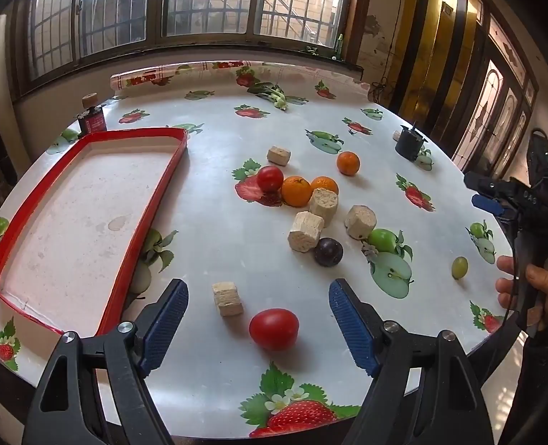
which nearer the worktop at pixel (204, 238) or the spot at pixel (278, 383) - the spot at pixel (278, 383)
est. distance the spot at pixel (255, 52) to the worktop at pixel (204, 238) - 134 cm
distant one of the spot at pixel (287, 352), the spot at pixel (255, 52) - the spot at pixel (255, 52)
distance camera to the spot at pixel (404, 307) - 18 cm
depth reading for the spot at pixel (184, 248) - 19 cm
